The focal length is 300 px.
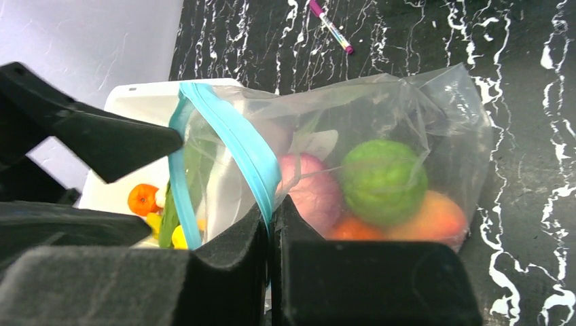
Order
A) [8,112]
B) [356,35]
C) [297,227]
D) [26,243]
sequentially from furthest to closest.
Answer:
[356,35]
[8,112]
[26,243]
[297,227]

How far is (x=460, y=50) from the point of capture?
356 mm

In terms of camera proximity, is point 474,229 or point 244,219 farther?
point 474,229

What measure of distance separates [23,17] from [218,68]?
37.3cm

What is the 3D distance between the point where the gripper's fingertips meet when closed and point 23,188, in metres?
0.17

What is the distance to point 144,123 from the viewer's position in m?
0.21

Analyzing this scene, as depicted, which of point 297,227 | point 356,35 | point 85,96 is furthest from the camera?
point 85,96

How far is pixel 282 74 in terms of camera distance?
526 mm

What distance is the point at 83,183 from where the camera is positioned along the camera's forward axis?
655mm

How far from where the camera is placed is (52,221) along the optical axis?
0.12 metres

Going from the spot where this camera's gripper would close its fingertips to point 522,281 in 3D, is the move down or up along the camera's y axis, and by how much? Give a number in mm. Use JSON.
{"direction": "down", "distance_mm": 96}

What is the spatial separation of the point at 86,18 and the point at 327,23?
1.771 feet

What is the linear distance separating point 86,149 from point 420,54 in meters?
0.39

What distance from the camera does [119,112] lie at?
61.3 cm

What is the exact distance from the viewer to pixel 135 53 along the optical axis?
72.8 centimetres

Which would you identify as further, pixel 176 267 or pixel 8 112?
pixel 8 112

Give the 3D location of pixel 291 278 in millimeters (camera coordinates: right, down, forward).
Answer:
(0, 14, 38)

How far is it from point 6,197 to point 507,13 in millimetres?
489

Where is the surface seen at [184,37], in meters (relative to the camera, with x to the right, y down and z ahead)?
(-0.269, -0.334, 0.759)

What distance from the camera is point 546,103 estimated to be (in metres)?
0.30

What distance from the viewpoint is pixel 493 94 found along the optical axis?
1.074 feet

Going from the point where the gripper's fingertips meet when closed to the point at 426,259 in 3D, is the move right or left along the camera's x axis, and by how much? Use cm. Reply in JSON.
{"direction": "right", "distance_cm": 2.4}

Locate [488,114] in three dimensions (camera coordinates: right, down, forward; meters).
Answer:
(0.224, -0.058, 0.327)

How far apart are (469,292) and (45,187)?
25.7 cm

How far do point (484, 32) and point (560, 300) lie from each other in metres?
0.29

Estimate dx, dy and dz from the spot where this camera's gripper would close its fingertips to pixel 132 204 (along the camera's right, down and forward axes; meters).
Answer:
(-0.327, 0.065, 0.482)

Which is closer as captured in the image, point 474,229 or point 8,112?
point 8,112
